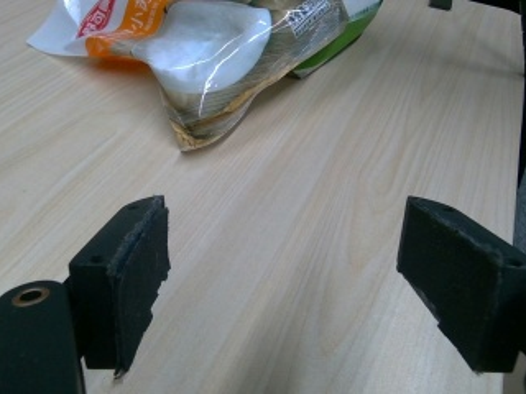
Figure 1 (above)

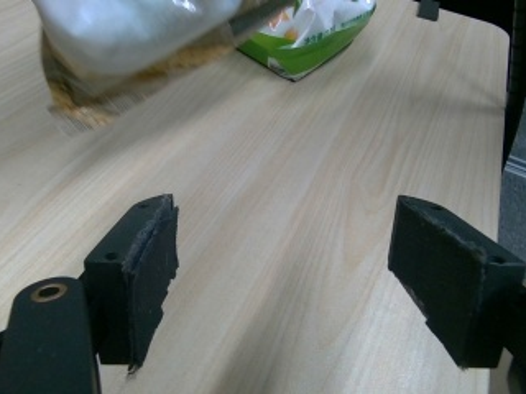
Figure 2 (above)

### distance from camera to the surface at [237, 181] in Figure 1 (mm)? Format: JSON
{"value_mm": 202}

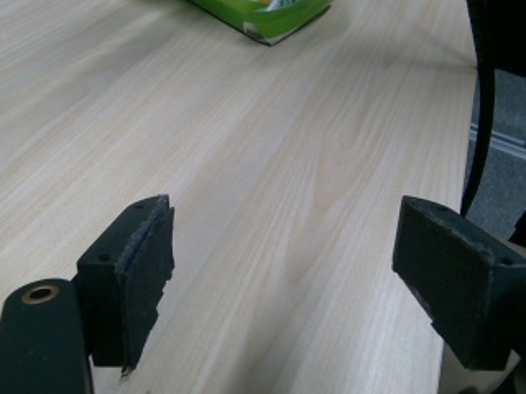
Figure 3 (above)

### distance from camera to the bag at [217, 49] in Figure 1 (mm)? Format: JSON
{"value_mm": 210}

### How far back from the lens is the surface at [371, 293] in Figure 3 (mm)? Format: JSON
{"value_mm": 162}

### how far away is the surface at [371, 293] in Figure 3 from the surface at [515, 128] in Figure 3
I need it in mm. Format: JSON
{"value_mm": 1410}

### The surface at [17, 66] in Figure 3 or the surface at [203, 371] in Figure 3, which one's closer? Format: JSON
{"value": "surface at [203, 371] in Figure 3"}

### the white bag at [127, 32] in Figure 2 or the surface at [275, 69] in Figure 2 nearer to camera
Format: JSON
{"value": "white bag at [127, 32] in Figure 2"}

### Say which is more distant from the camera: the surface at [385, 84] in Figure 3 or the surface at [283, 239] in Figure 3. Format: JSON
{"value": "surface at [385, 84] in Figure 3"}

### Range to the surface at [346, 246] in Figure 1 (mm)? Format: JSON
{"value_mm": 181}

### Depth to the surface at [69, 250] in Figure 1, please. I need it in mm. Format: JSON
{"value_mm": 169}

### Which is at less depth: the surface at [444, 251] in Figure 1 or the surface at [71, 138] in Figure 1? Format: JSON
{"value": "surface at [444, 251] in Figure 1"}

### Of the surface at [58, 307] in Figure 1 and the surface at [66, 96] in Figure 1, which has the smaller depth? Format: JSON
{"value": "surface at [58, 307] in Figure 1"}

